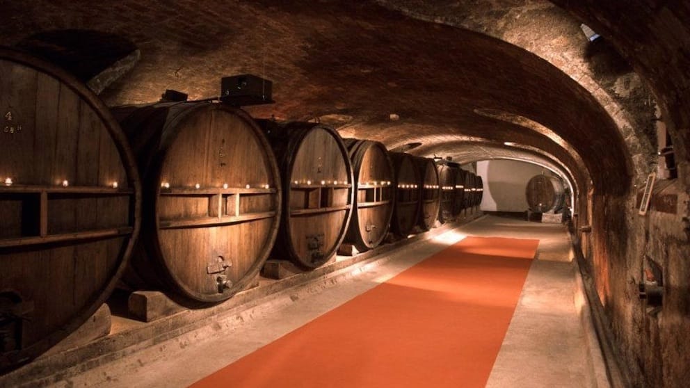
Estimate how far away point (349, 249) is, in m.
6.938
